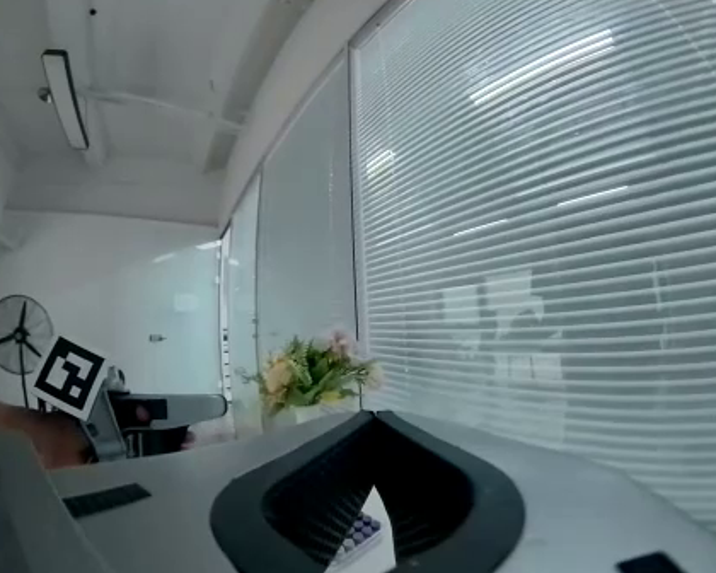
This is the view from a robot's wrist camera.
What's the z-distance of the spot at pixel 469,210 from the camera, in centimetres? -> about 48 centimetres
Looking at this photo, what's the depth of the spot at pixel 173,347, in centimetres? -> about 251 centimetres
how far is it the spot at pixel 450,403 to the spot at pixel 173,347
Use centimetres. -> about 302 centimetres
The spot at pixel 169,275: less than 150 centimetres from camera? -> no
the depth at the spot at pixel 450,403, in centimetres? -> about 51 centimetres
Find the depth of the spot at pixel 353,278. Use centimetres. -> about 78 centimetres
